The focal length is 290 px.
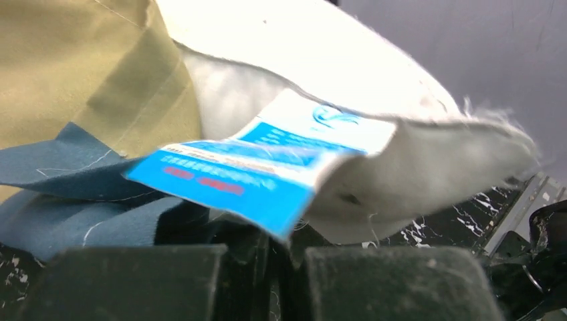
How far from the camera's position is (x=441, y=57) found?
0.562 metres

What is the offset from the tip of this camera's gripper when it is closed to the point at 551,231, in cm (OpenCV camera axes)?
(27.3, 5.0, 13.4)

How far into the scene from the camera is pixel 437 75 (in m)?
0.580

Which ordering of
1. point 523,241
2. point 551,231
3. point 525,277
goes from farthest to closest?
1. point 523,241
2. point 525,277
3. point 551,231

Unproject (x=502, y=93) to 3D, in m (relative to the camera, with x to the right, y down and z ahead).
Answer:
(0.403, -0.125, 0.512)

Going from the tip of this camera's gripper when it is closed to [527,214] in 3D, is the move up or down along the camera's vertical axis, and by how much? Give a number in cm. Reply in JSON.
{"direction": "down", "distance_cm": 6.5}

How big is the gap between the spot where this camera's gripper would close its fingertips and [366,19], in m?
0.640

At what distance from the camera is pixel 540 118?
48.7 centimetres

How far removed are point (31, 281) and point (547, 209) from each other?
0.530 meters

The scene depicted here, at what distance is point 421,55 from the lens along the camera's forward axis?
590mm

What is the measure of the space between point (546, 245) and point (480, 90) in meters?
0.352

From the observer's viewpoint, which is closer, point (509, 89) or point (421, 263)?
point (421, 263)

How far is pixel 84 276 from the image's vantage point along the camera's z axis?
1.24 inches

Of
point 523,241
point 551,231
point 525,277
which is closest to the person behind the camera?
point 551,231

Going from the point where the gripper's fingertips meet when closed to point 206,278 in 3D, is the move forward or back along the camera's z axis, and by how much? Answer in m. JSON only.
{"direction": "back", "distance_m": 0.115}

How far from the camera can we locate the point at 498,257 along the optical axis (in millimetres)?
393

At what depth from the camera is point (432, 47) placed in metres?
0.567

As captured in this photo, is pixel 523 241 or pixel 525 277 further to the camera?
pixel 523 241

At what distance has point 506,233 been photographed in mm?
427

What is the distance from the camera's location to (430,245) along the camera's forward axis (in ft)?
1.274

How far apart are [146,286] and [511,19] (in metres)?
0.632

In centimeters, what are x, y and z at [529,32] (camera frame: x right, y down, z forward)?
(39.8, -20.8, 45.3)

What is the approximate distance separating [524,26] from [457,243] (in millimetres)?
363

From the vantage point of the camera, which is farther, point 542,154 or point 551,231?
point 542,154

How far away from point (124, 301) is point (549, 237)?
0.384 meters

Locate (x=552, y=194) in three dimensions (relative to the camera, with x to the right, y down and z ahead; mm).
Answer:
(481, 54, 500)
